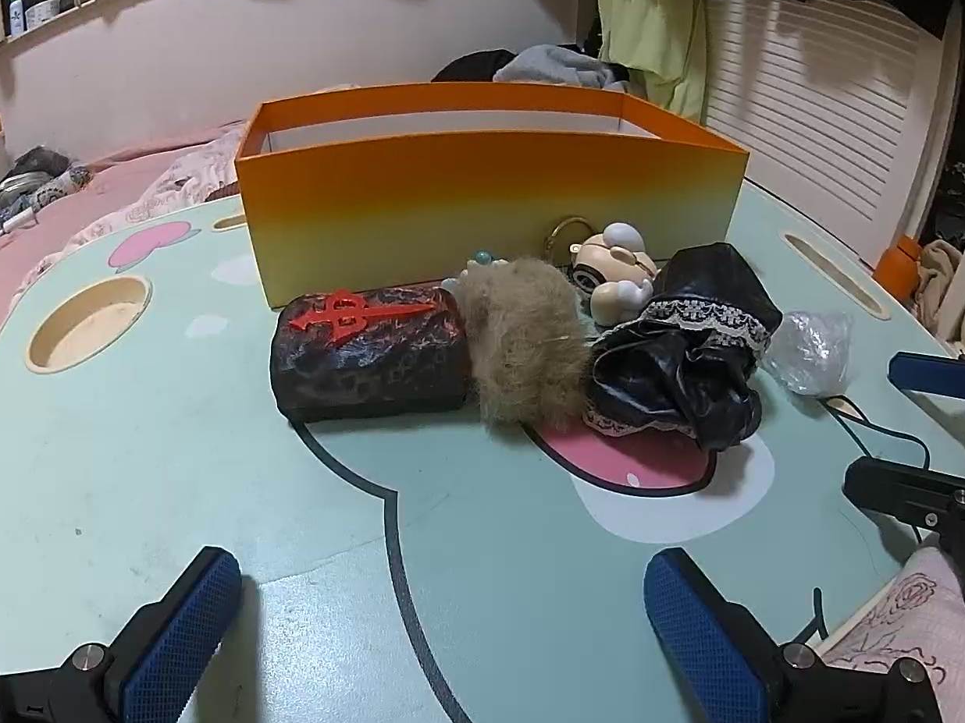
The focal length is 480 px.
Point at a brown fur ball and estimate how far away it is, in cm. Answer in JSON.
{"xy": [525, 347], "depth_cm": 12.6}
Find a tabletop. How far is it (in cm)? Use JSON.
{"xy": [131, 503], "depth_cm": 12.6}
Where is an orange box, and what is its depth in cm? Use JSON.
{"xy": [490, 207], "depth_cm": 18.0}
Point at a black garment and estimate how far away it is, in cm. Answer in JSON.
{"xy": [685, 347], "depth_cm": 12.4}
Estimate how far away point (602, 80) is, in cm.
97.6
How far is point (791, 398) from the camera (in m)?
0.156
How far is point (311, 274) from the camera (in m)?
0.185
